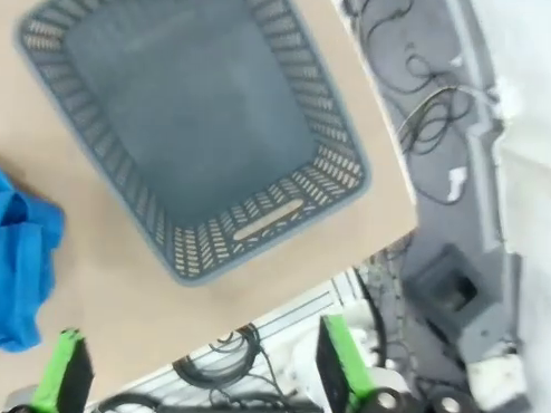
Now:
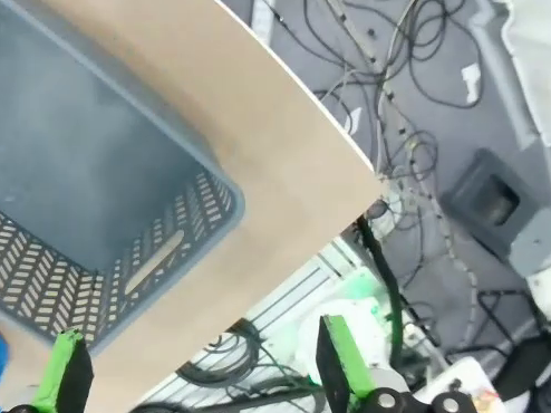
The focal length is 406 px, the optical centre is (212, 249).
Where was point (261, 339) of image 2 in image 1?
[260, 348]
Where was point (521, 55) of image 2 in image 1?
[505, 167]
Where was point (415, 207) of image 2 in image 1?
[379, 283]
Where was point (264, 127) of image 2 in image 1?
hidden
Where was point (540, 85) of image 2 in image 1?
[516, 197]
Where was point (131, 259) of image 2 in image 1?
[233, 218]
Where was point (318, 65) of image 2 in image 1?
hidden
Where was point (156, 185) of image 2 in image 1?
[266, 166]
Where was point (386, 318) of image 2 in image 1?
[372, 349]
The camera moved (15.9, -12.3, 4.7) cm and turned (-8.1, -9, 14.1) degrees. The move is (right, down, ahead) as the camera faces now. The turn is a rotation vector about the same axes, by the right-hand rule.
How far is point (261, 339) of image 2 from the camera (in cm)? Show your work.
In image 1: (260, 348)
Lens distortion: small
Without the rotation = (260, 348) rotated by (8.1, 9, -14.1) degrees = (340, 269)
Parallax in x = 340 - 261 = 79 px
Pixels from centre = 340 - 212 = 128 px
Depth = (focal length · move right - pixels from centre · move ahead) / parallax = (406 · 15.9 - 128 · 4.7) / 79 = (6455.4 - 601.6) / 79 = 5853.8 / 79 = 74.1 cm
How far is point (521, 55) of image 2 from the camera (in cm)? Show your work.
In image 1: (505, 167)
Lens distortion: too large to triangulate
Estimated depth ≈ 105.8 cm
